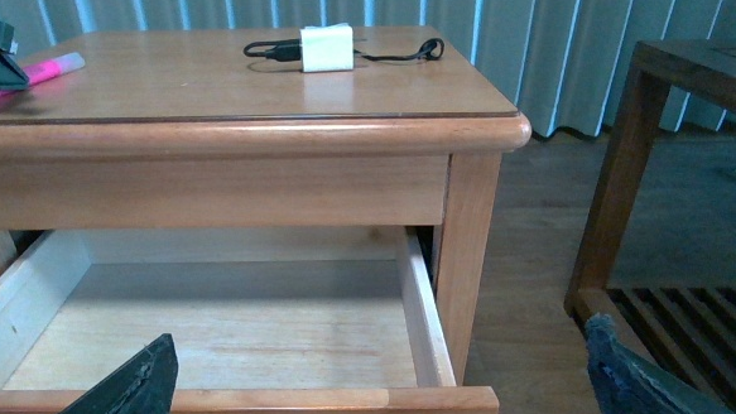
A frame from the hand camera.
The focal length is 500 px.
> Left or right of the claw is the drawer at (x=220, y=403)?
The drawer at (x=220, y=403) is positioned to the gripper's left.
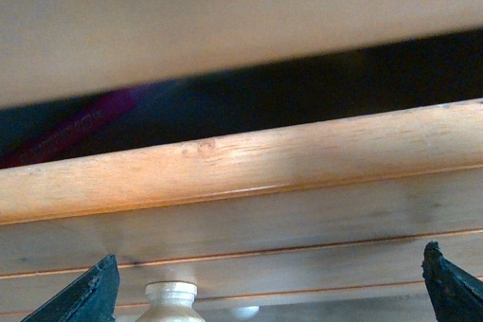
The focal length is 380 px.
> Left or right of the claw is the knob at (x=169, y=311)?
The knob at (x=169, y=311) is positioned to the gripper's left.
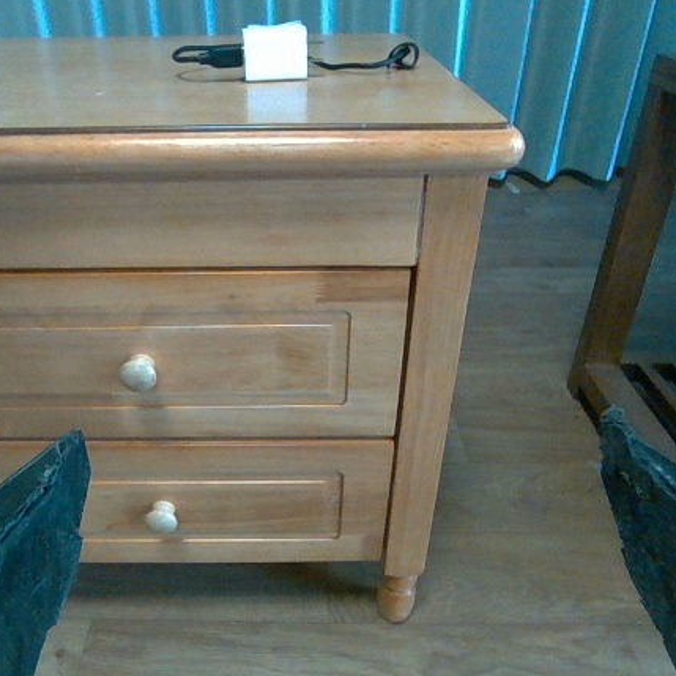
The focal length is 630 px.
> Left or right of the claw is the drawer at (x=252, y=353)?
The drawer at (x=252, y=353) is positioned to the gripper's left.
